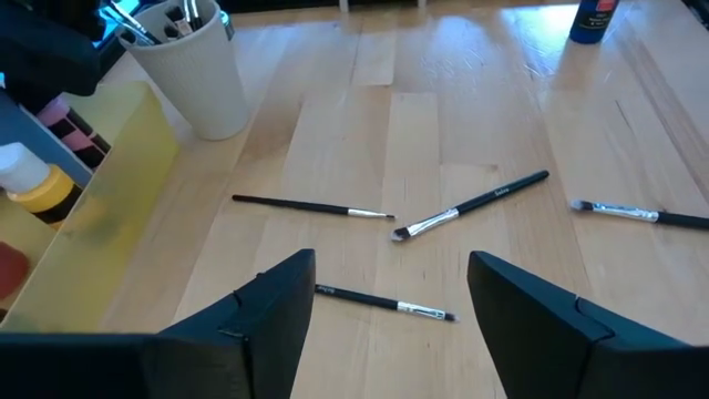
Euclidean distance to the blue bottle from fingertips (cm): 40.3
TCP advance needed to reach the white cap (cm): 12.0
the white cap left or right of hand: left
